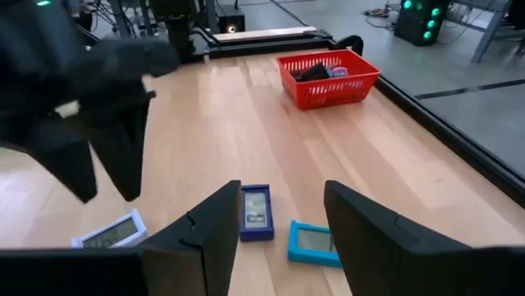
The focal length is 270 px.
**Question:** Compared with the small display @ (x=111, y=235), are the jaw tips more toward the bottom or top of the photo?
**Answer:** top

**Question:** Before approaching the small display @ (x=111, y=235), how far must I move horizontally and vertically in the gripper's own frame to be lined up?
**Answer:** left: 158 mm, down: 119 mm

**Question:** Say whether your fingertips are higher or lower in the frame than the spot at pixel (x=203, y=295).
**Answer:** higher

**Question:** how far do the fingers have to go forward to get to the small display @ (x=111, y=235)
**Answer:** 118 mm

